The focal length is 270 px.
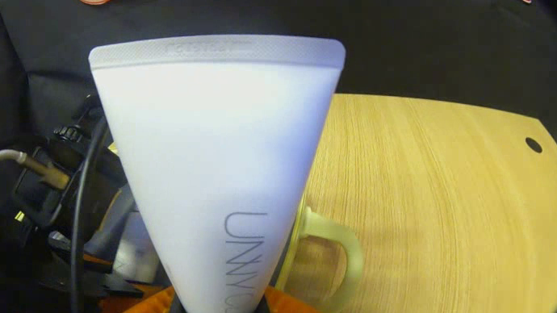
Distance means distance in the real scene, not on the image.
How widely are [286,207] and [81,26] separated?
683mm

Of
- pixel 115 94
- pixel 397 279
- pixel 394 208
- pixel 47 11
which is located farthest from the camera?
pixel 47 11

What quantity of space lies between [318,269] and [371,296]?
71 millimetres

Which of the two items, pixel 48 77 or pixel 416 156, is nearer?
pixel 416 156

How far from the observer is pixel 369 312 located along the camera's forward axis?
8.20 inches

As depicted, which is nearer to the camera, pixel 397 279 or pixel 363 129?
pixel 397 279

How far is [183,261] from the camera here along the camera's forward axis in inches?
2.84

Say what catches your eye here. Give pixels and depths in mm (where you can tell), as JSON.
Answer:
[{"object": "white tube", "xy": [217, 143], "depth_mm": 51}, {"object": "wooden table", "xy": [462, 223]}]

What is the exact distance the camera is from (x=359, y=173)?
36.9cm

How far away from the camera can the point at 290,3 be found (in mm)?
386

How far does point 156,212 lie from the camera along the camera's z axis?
62mm

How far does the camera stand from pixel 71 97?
505 millimetres

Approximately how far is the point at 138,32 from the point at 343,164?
20.28 inches

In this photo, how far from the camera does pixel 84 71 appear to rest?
50.8 cm

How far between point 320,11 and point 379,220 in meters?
0.388

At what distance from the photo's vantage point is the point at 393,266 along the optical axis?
0.814 ft

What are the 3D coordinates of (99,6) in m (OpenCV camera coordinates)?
(-0.356, -0.398, 0.376)

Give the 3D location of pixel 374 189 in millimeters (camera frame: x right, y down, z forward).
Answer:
(136, 48, 343)
